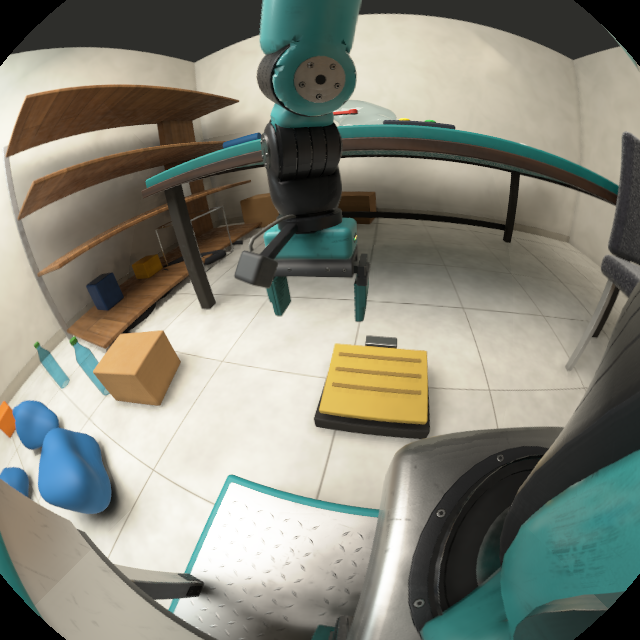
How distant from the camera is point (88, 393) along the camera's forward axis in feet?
2.559

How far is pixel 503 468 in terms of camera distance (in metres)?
0.094

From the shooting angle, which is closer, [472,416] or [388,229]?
[472,416]

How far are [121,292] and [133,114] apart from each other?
1.513m

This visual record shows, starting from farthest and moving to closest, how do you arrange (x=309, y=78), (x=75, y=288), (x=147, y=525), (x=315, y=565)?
(x=75, y=288), (x=147, y=525), (x=315, y=565), (x=309, y=78)

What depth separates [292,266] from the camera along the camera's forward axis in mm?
261

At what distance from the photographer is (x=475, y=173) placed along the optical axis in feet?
6.557

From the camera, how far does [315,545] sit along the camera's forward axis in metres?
0.305

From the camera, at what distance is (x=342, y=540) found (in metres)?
0.309

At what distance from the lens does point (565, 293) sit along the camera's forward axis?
1.061 m

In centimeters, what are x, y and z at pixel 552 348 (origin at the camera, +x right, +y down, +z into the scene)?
(103.6, 12.7, 74.4)

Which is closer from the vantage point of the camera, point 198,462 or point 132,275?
point 198,462

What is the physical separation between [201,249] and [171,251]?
0.504m

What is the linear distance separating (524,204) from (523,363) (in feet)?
8.387

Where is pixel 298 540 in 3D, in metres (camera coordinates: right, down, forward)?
(-0.038, 0.394, 0.314)

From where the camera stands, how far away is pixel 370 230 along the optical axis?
213.7 cm

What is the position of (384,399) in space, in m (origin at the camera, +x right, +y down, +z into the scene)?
(0.166, 0.205, 0.596)

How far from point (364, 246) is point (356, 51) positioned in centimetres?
232.6

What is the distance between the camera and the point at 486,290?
1160 mm

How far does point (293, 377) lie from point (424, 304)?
70.7 centimetres

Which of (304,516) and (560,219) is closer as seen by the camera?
(304,516)

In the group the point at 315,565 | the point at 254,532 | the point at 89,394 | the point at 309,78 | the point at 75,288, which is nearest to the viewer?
the point at 309,78

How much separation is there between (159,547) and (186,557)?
3.52 inches
